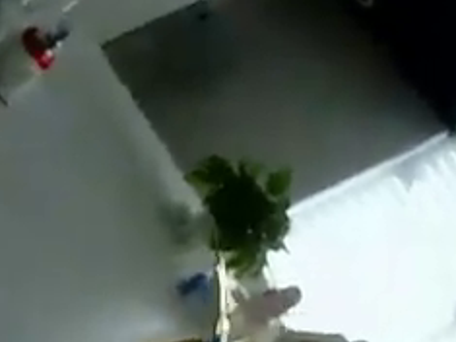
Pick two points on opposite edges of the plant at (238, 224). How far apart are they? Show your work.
Actual span: about 34.6 cm
Edges: (238, 162), (238, 276)
Apparent span = 276 - 162 = 114 px
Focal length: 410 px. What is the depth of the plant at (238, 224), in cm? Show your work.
Depth = focal length * actual span / apparent span = 410 * 34.6 / 114 = 124.4 cm
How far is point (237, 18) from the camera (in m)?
3.501
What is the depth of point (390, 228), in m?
2.432
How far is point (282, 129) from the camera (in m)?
2.908
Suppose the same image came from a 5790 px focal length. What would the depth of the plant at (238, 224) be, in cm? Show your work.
Depth = focal length * actual span / apparent span = 5790 * 34.6 / 114 = 1757.3 cm
